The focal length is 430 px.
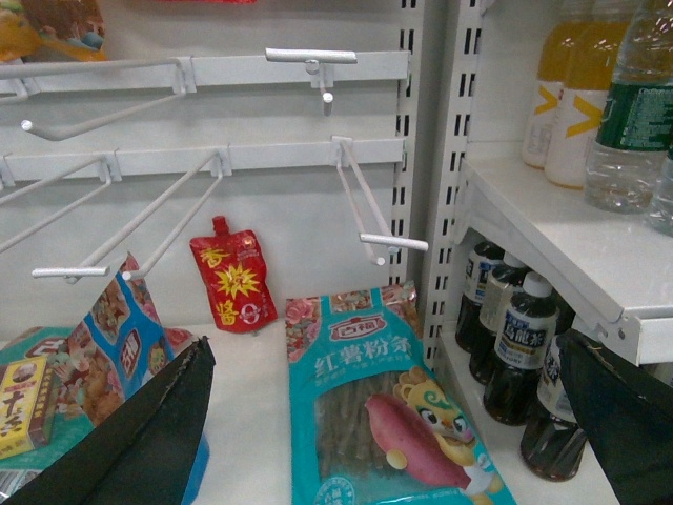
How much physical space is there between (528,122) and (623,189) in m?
0.166

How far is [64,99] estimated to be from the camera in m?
0.465

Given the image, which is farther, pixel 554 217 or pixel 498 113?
pixel 498 113

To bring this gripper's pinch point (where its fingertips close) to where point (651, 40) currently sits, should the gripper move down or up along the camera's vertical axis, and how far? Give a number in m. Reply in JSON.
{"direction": "up", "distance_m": 0.205}

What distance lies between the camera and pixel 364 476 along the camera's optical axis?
0.391 m

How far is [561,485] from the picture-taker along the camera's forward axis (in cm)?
47.0

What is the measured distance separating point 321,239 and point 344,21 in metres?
0.275

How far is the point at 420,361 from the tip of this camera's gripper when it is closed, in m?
0.433

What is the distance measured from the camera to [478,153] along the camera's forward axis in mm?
565

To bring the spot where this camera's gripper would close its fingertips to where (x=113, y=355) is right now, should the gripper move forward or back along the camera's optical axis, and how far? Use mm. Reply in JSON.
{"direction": "forward", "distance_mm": 221}

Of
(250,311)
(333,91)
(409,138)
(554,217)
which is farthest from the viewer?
(250,311)

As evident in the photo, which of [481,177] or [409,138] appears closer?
[481,177]

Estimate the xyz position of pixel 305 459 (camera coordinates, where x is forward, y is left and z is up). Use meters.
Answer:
(0.425, 0.041, -0.196)

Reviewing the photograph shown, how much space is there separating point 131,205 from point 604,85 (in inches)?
21.72

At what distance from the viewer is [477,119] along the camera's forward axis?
0.542 meters

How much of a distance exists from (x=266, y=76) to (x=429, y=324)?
457mm

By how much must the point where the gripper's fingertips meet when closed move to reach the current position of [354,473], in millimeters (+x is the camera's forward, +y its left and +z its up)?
(294, 0, -173)

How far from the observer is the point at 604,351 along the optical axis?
0.089 meters

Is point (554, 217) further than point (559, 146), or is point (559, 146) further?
point (559, 146)

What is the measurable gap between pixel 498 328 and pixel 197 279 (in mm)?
417

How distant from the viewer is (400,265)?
2.153 feet

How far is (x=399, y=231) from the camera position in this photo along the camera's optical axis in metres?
0.628

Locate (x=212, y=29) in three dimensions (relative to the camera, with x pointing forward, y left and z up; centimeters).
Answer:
(45.1, 14.3, 25.4)

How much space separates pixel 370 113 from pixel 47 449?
509 millimetres

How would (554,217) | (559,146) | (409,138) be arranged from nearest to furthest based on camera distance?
1. (554,217)
2. (559,146)
3. (409,138)

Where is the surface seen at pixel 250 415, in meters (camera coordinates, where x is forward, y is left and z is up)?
(0.499, 0.112, -0.178)

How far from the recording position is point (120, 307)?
0.347m
